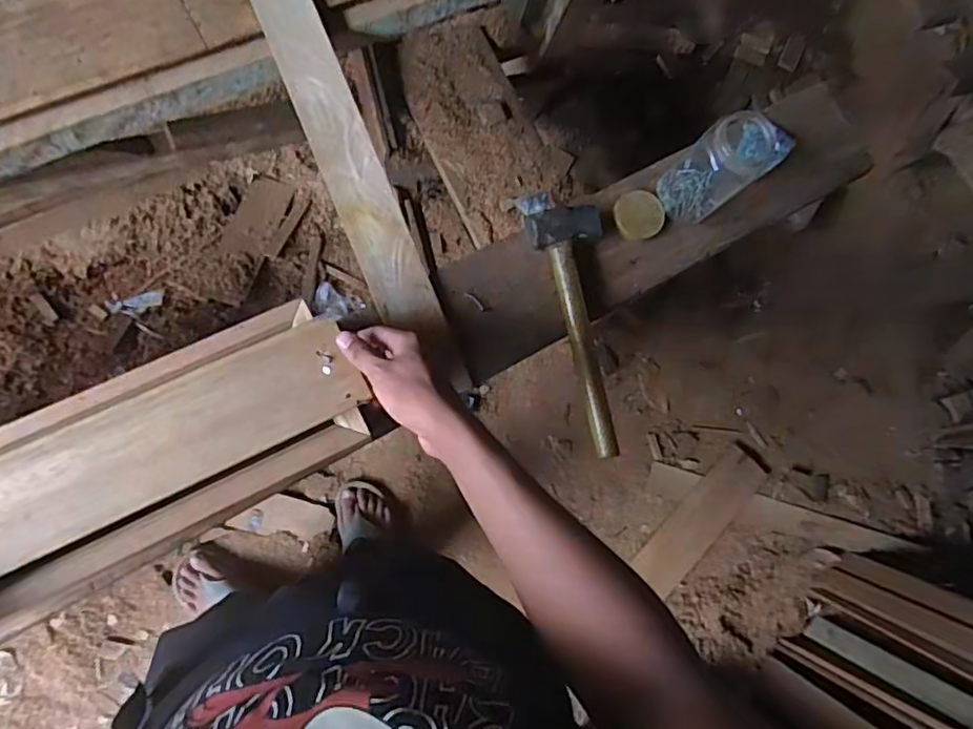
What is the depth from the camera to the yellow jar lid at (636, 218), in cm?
76.2
